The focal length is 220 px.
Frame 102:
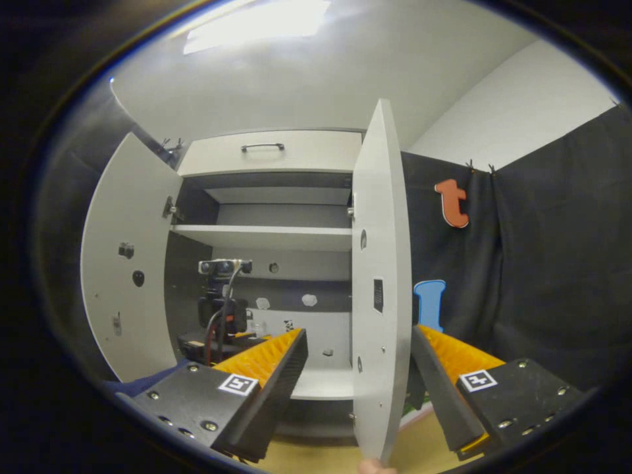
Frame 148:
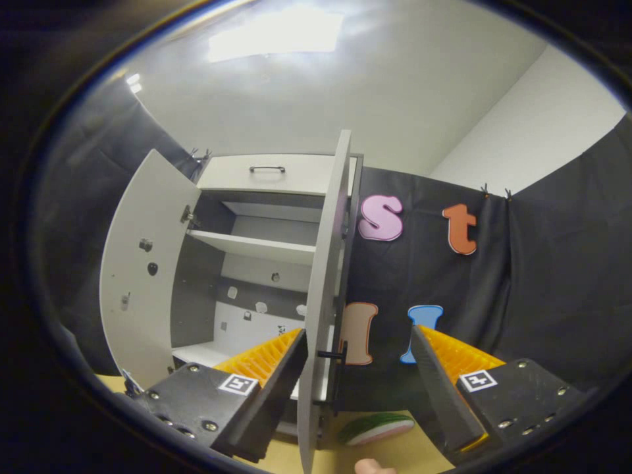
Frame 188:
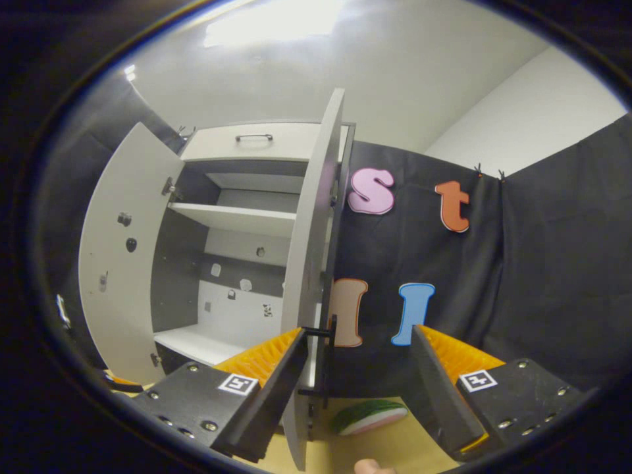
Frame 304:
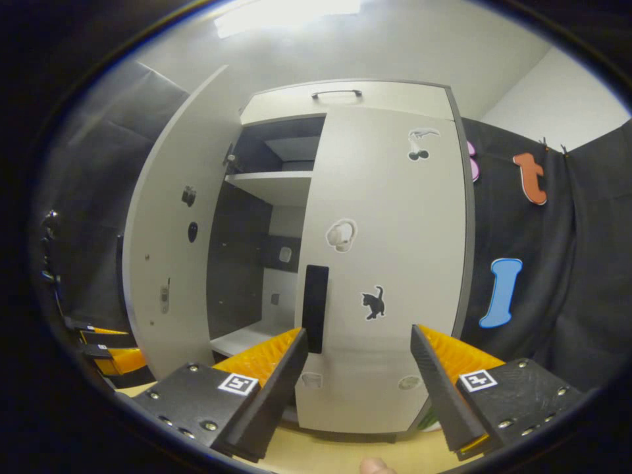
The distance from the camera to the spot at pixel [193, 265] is 38 cm.
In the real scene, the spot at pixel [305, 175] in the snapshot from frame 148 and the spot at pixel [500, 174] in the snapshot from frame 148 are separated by 114 cm, point to point.
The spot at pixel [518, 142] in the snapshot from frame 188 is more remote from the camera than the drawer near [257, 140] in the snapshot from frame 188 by 10 cm.
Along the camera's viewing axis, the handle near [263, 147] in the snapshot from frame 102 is 50 cm out.
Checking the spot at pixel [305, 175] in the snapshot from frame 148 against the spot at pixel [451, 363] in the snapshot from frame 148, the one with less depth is the spot at pixel [451, 363] in the snapshot from frame 148.
